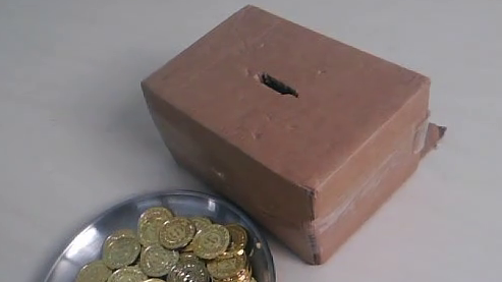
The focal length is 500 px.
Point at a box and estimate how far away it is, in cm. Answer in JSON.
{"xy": [299, 125], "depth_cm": 35.8}
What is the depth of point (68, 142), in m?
0.562
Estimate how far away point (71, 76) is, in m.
0.637
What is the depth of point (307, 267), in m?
0.407
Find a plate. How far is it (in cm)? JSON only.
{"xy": [82, 249], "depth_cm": 45.4}
